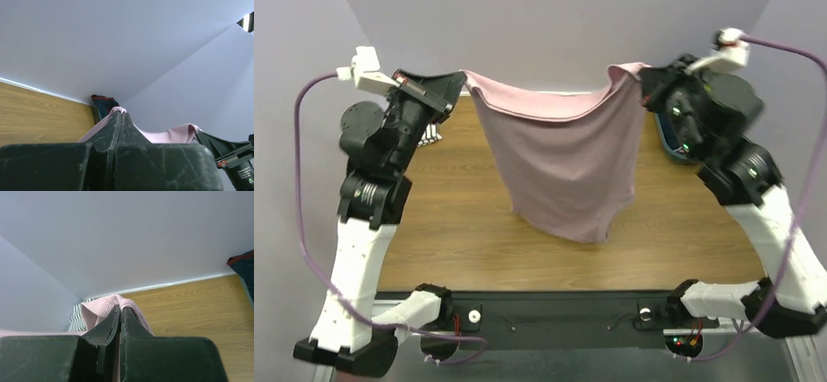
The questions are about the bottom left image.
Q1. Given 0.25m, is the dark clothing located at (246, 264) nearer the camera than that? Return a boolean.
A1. False

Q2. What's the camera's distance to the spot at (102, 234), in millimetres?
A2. About 655mm.

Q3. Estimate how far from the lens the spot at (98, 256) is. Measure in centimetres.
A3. About 75.7cm.

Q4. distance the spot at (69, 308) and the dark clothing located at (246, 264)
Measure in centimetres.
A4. About 91.6cm.

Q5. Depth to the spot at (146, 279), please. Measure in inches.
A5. About 32.2in.

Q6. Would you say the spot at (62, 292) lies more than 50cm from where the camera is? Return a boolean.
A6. True

